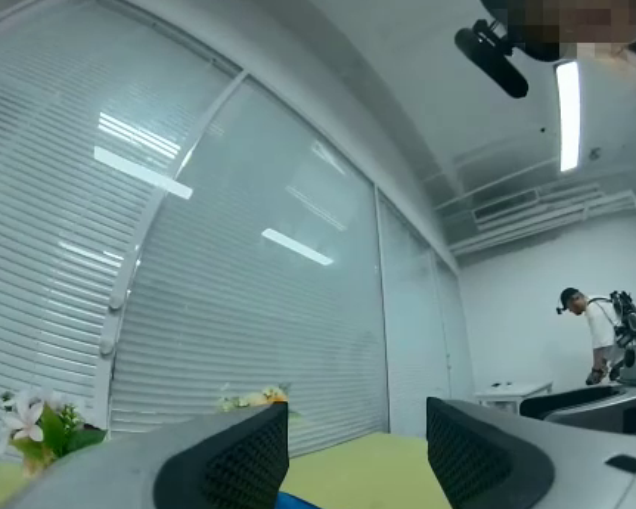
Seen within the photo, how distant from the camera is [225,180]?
755 millimetres

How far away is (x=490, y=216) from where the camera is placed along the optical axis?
2.438 metres

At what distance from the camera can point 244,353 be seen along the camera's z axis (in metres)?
0.588

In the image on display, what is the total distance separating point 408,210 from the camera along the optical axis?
1.972m

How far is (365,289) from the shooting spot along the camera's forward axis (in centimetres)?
109.2

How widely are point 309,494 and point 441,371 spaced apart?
163.1cm

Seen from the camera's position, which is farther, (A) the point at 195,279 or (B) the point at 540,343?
(B) the point at 540,343

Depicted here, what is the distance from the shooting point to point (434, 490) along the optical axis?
10.19 inches

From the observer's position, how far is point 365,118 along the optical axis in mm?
2015

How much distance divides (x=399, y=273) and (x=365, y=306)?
0.523 metres

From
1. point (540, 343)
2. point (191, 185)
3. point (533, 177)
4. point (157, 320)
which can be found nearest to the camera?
point (157, 320)

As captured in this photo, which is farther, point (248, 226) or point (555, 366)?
point (555, 366)

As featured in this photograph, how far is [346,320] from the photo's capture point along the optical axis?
0.914 meters

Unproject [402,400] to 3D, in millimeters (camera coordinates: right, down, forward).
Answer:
(435, 780, 975)

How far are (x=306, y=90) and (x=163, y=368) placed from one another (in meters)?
1.658

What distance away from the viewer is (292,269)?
82.6 centimetres

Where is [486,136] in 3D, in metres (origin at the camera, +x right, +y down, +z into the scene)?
(1.803, -1.418, 1.988)

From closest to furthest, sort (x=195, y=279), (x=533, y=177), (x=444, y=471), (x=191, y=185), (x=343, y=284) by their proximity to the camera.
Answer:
(x=444, y=471), (x=195, y=279), (x=191, y=185), (x=343, y=284), (x=533, y=177)

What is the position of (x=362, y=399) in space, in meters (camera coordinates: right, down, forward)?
(0.173, 0.610, 0.804)

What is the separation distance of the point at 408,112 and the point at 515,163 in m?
1.564

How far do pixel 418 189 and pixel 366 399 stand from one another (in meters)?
2.461

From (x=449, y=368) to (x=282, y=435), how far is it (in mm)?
2142

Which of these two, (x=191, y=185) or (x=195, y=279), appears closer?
(x=195, y=279)
